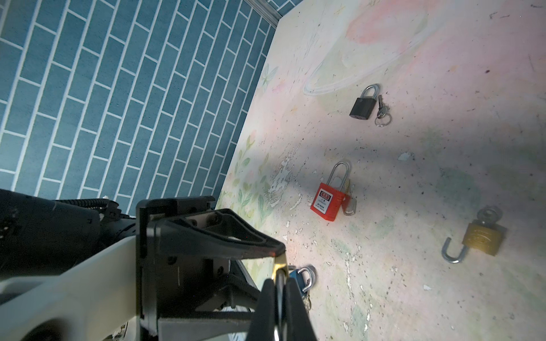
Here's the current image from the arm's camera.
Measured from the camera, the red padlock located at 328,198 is 29.2 centimetres away.
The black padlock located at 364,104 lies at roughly 29.5 centimetres from the camera.
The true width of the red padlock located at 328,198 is 4.1 centimetres.
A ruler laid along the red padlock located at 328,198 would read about 8.9 centimetres.
